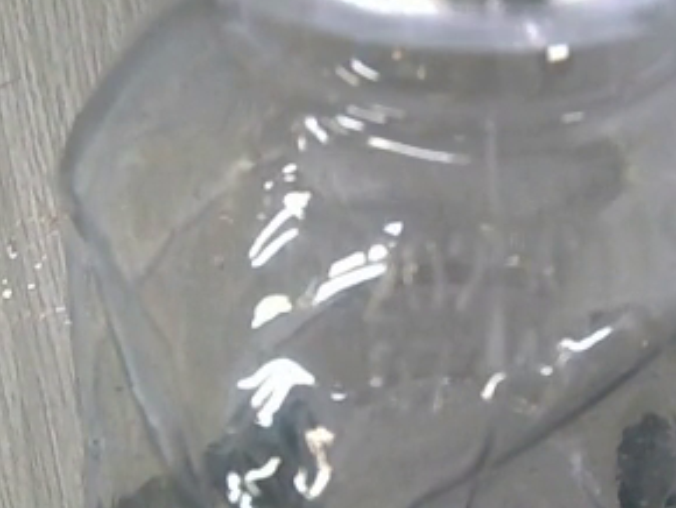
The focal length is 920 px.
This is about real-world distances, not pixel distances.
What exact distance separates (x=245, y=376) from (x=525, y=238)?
10.4cm

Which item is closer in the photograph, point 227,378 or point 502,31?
point 227,378

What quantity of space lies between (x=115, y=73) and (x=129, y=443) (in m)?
0.12

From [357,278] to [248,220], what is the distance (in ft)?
0.13

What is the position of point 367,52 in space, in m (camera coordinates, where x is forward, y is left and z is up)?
(0.320, -0.011, 0.069)

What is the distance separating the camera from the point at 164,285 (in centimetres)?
30.0

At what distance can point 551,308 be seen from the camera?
0.30 m

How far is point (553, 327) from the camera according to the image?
0.30 meters

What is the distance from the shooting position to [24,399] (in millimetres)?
295

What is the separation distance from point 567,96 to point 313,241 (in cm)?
10.1

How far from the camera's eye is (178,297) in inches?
11.80

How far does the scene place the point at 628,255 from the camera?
30.8cm

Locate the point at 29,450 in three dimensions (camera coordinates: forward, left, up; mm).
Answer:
(295, 94, -61)

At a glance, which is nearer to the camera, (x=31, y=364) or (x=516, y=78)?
(x=31, y=364)

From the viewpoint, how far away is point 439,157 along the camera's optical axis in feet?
1.03

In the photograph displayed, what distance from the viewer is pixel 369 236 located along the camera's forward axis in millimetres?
309

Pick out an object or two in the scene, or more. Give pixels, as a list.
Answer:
- clear bottle (444, 453)
